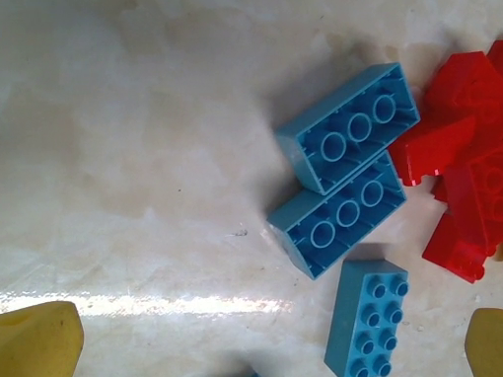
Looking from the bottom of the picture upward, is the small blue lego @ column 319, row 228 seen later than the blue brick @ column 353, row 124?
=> no
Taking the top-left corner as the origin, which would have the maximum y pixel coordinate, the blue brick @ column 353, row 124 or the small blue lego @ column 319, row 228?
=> the small blue lego
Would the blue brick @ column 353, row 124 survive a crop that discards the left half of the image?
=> yes
